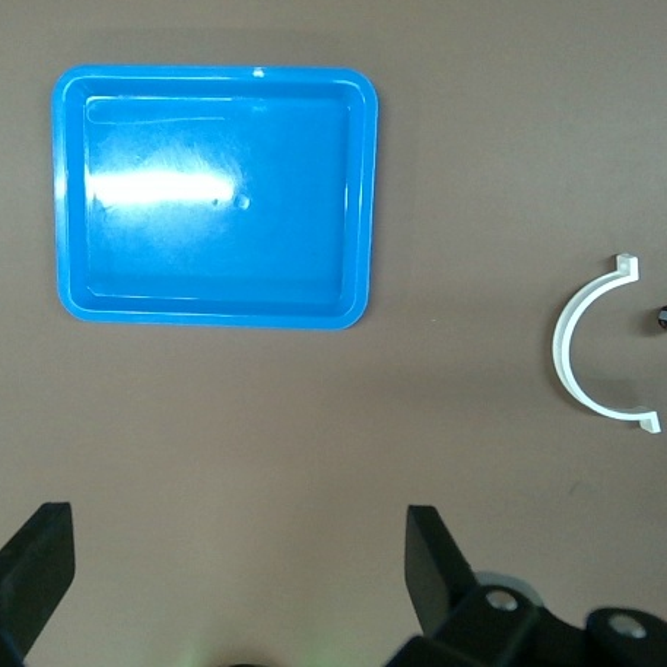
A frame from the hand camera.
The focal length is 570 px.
Question: Which way along the image's horizontal axis does the white curved clip need to go to meet the blue tray at 216,184? Reply with left or right.
Answer: left

Question: With the gripper camera view in mind, would the blue tray at 216,184 be narrower than 32 inches? (Y/N)
Answer: Y

